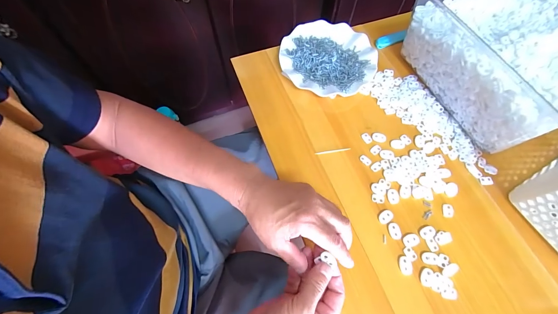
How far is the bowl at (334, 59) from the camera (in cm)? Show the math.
Opposite edges: (279, 58), (378, 58)
Real size ≈ 19.4 cm
Apparent size = 378 - 279 = 99 px
Focal length ≈ 260 px
Depth = focal length · real size / apparent size = 260 · 19.4 / 99 = 50.9 cm
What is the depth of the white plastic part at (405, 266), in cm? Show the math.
Opposite edges: (403, 256), (407, 275)
Real size ≈ 2.7 cm
Apparent size = √((407 - 403)² + (275 - 256)²) = 19 px
Depth = focal length · real size / apparent size = 260 · 2.7 / 19 = 36.9 cm
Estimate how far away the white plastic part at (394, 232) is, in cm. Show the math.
Opposite edges: (391, 222), (397, 240)
Real size ≈ 2.7 cm
Apparent size = √((397 - 391)² + (240 - 222)²) = 19 px
Depth = focal length · real size / apparent size = 260 · 2.7 / 19 = 36.9 cm
